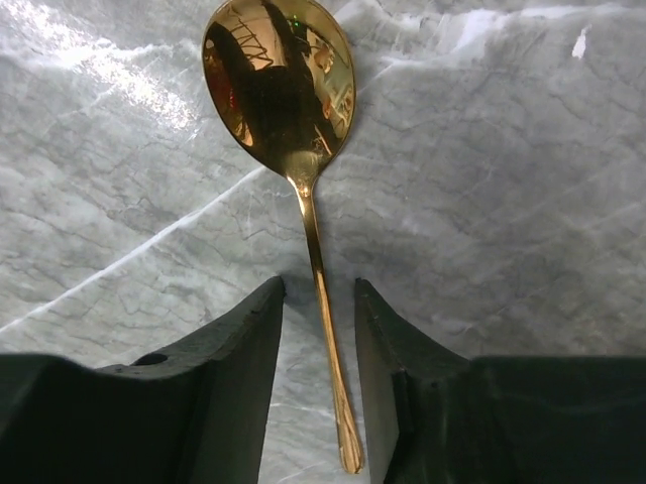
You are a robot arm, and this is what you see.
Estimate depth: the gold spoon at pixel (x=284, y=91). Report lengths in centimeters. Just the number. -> 11.2
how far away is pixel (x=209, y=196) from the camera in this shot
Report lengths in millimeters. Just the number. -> 136
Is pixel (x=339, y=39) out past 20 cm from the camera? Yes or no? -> no
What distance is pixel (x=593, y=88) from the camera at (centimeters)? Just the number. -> 11.5
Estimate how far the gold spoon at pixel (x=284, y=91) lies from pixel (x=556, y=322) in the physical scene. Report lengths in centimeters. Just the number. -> 13.4
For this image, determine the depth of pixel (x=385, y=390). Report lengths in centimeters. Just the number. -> 7.5
